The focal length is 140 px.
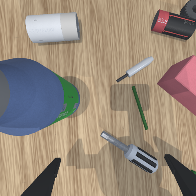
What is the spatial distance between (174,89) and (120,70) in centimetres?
7.5

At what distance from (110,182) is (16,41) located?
24.0cm

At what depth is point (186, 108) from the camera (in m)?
0.203

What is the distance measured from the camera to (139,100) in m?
0.200

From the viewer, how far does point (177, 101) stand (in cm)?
20.3

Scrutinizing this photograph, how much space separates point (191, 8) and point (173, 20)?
41 millimetres

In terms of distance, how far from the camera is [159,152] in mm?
202

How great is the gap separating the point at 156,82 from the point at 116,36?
0.087 metres

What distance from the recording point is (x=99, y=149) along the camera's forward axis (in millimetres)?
203

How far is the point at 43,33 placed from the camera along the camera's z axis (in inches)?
7.04

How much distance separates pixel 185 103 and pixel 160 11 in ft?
0.405

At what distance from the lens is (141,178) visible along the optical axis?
20.1cm

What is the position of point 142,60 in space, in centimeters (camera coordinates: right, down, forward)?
(6.4, -5.4, 20.5)

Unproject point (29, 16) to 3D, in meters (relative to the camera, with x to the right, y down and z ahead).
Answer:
(-0.084, -0.100, 0.179)

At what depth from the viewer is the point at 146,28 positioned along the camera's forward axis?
0.206 metres

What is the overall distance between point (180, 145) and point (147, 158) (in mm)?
58

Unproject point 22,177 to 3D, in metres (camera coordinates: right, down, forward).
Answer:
(-0.105, 0.110, 0.203)

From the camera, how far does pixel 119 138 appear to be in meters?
0.203
